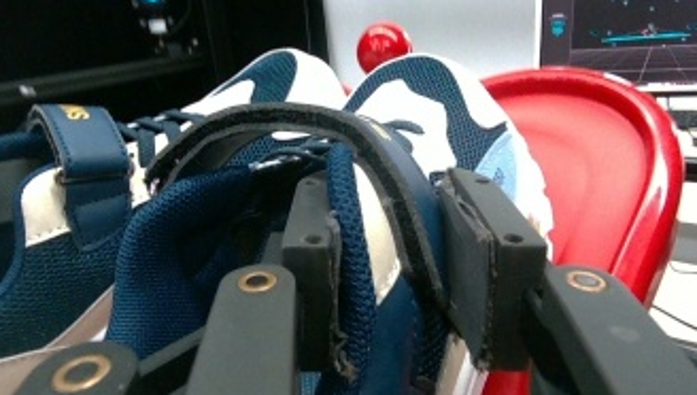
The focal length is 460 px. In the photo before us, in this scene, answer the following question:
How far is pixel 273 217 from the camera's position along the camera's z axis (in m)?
0.141

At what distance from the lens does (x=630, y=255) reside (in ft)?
0.535

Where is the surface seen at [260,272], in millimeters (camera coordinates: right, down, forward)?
(-14, 12, 72)

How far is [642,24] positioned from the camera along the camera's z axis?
4.075 ft

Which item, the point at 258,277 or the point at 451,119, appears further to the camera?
the point at 451,119

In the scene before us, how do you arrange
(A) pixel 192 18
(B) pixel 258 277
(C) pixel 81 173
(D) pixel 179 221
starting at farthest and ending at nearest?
(A) pixel 192 18 → (C) pixel 81 173 → (D) pixel 179 221 → (B) pixel 258 277

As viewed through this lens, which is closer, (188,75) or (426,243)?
(426,243)

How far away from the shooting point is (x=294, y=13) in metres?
1.301

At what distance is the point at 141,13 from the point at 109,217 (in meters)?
1.260

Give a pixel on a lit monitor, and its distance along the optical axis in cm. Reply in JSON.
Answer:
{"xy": [672, 20], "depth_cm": 121.2}

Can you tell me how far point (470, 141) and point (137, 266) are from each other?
4.10 inches

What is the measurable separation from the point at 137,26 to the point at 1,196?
1.214m

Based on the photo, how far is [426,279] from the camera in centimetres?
9.1

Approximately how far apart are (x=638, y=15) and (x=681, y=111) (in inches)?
11.42

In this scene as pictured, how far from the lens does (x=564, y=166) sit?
20.3 centimetres

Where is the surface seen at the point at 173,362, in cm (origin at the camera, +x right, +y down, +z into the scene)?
(-2.5, 2.3, 6.5)

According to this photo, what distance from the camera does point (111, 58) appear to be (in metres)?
1.172

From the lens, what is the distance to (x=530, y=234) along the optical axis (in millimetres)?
77
